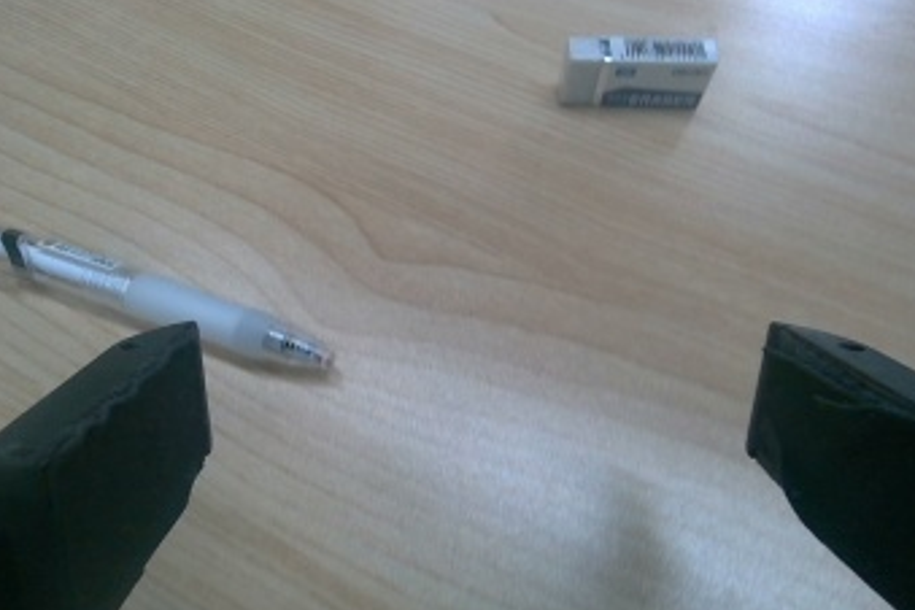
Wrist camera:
the eraser width (real) - 19 millimeters
the eraser/the white pen farther from lens - The eraser
the eraser overall length - 43 millimeters
